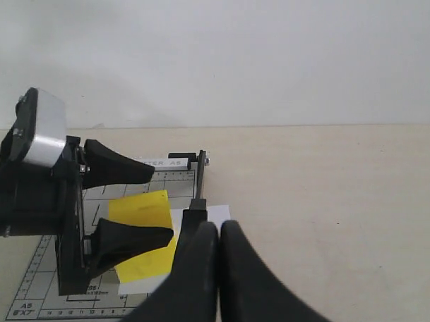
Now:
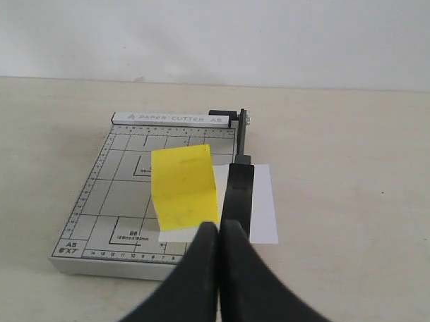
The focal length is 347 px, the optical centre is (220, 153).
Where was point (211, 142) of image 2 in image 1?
[171, 185]
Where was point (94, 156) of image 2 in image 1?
hidden
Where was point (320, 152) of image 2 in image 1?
[278, 187]
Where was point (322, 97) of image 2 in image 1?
[277, 134]
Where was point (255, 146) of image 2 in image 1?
[216, 186]
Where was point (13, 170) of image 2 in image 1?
out of view
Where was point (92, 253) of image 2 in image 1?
[49, 313]
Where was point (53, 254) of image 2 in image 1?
[7, 318]
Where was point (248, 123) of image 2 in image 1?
[207, 164]
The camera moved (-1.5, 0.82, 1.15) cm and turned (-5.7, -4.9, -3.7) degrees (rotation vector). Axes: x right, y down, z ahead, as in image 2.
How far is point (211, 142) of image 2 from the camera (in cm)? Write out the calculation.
Same point in image 1: (171, 185)
Lens distortion: small
With the camera's turn undone = (171, 185) rotated by (5.7, 4.9, 3.7) degrees = (200, 148)
Parallax in x = 200 − 211 = -11 px
Pixels from centre = 200 − 220 = -20 px
Depth = (focal length × move right − pixels from centre × move ahead) ÷ parallax = (347 × (-1.5) − (-20) × 1.15) ÷ (-11) = (-520.5 − (-23)) ÷ (-11) = -497.5 ÷ (-11) = 45.2 cm
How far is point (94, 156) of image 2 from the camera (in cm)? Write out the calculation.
Same point in image 1: hidden, so can't triangulate
Estimated depth ≈ 49.8 cm
